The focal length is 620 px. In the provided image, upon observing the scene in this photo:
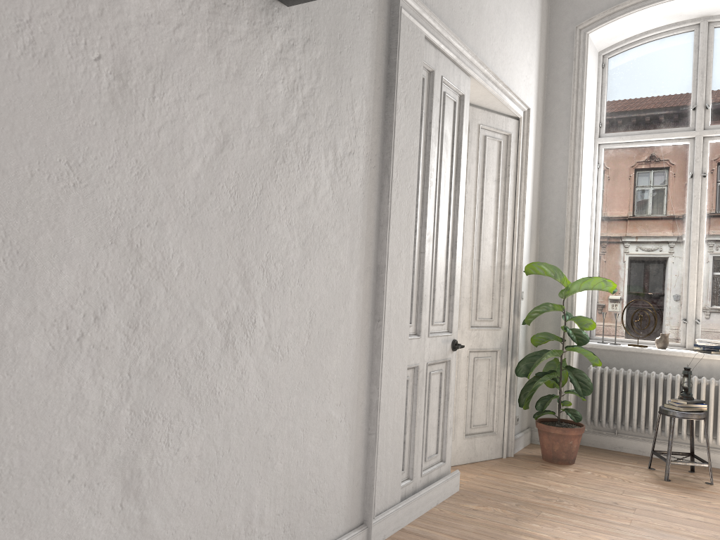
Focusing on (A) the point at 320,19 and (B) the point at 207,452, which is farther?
(A) the point at 320,19

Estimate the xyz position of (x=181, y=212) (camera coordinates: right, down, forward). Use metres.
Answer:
(-0.59, -0.21, 2.07)

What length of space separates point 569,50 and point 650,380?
3038 mm

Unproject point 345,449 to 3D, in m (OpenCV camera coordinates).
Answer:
(-0.07, 0.84, 3.01)

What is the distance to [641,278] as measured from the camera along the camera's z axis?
228 inches

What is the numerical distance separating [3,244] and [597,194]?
5.50m

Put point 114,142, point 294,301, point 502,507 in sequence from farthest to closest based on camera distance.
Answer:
point 502,507 > point 294,301 > point 114,142

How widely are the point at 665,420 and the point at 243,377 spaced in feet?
14.0

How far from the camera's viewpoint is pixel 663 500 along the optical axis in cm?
426

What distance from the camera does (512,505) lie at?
3.99 metres

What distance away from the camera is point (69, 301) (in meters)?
1.74

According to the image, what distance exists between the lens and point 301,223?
104 inches

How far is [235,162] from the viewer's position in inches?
90.0

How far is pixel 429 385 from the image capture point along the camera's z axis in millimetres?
3907

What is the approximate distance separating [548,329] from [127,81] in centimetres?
465

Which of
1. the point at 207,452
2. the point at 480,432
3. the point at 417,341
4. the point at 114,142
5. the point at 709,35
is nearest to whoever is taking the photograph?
the point at 114,142

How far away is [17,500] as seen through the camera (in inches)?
64.2

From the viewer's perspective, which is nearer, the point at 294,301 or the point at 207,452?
the point at 207,452

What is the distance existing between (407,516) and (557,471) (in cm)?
179

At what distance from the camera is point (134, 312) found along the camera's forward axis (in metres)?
1.93

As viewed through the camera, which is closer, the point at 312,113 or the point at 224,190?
the point at 224,190

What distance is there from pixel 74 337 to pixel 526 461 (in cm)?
417

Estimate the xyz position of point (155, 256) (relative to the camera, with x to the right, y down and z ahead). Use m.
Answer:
(-0.65, -0.06, 1.99)
